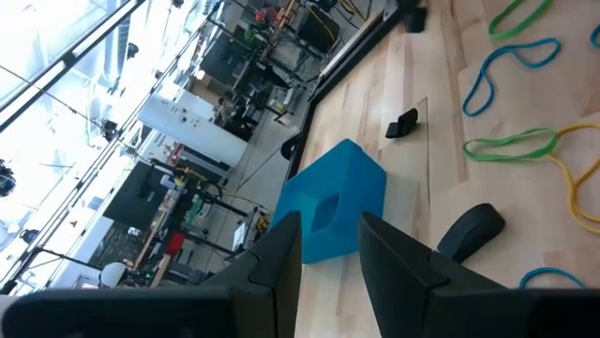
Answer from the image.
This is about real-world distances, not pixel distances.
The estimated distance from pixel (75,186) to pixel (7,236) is 75 centimeters.
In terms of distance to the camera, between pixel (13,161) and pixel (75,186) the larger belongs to pixel (75,186).
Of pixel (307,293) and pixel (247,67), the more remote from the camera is pixel (247,67).
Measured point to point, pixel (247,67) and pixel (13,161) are 273 centimeters apart.
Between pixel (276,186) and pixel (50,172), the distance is 260 centimeters.
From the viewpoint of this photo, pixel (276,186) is 365 centimeters away.
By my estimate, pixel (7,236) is 310 centimeters from the camera.
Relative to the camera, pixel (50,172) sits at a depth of 345 centimeters.
